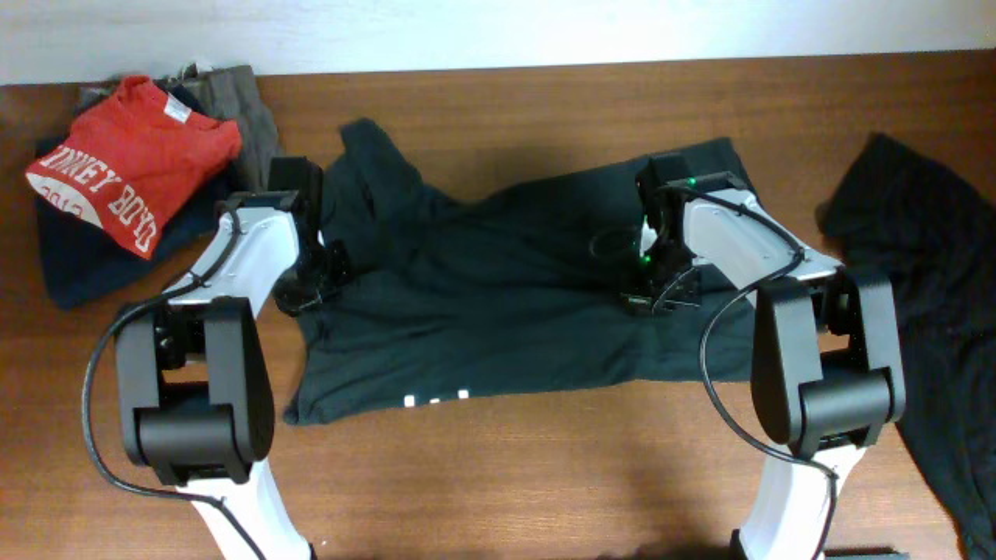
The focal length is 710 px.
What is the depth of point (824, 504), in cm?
59.7
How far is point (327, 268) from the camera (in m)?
0.835
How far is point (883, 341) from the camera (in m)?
0.516
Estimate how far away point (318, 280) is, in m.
0.828
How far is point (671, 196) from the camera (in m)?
0.725
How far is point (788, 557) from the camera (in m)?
0.645
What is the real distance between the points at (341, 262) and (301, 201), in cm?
16.7
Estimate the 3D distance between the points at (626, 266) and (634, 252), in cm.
2.4
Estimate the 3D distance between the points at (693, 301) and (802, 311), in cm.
34.7
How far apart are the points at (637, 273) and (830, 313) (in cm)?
33.0
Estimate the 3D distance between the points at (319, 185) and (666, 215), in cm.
39.0
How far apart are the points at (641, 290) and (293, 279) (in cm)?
40.8
